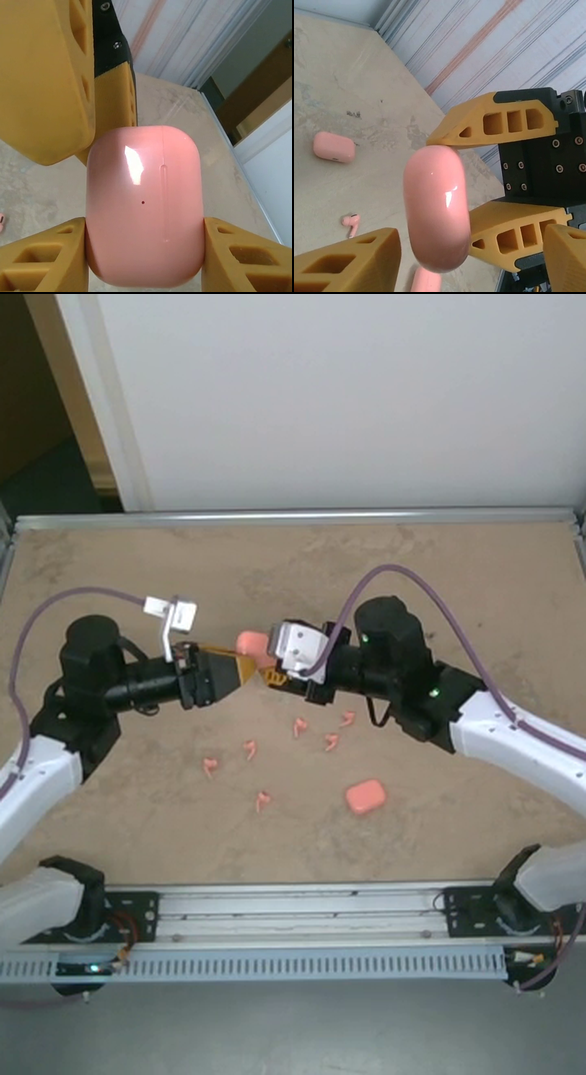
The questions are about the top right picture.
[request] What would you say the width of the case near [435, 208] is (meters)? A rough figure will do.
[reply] 0.02 m wide.
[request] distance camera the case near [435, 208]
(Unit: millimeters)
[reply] It's roughly 74 mm from the lens.
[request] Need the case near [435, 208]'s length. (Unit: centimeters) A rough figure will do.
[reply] Looks like 4 cm.
